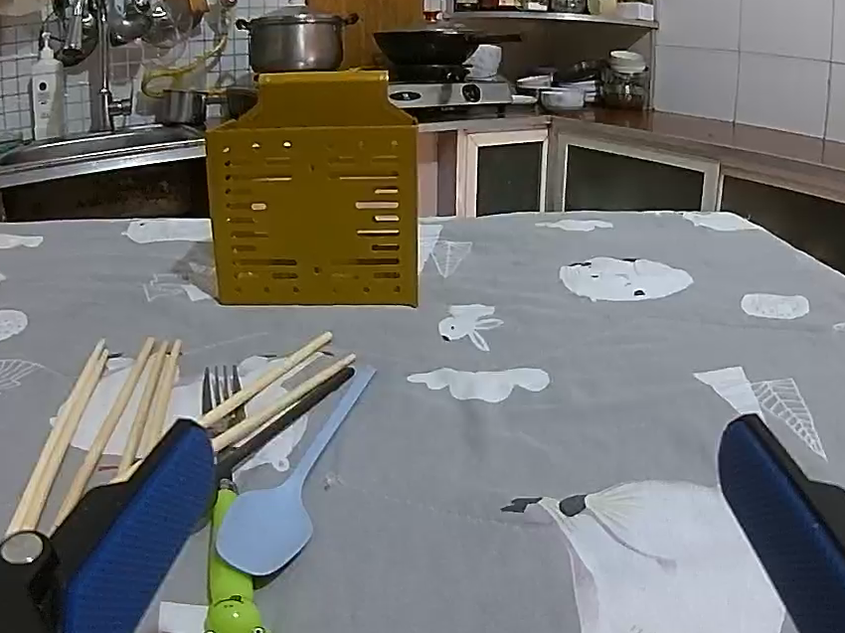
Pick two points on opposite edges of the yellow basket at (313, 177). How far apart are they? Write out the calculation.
True size ≈ 15.0 cm
Edge pixels: (209, 188), (417, 188)
Apparent size = 417 - 209 = 208 px
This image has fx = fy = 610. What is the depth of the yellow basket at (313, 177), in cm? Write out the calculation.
Depth = focal length · true size / apparent size = 610 · 15.0 / 208 = 44.0 cm
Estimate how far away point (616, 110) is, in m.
1.98
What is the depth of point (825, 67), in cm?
155.6
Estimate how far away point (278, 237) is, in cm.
42.5
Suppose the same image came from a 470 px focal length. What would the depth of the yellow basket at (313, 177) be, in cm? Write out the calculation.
Depth = focal length · true size / apparent size = 470 · 15.0 / 208 = 33.9 cm
